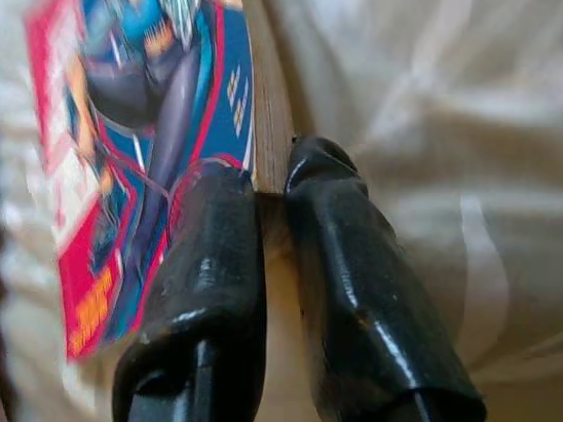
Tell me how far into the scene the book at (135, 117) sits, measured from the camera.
18.0 cm from the camera.
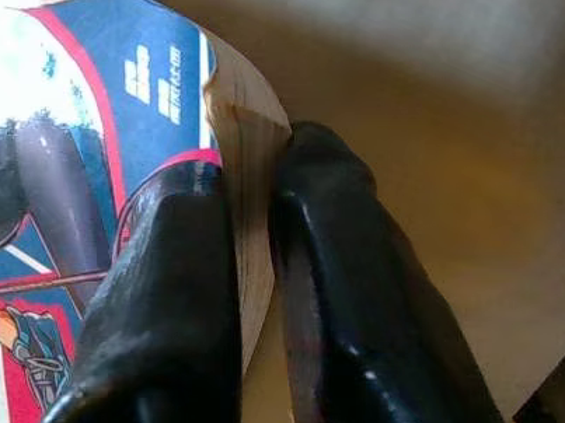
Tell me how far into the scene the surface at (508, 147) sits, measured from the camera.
10.1 cm from the camera.
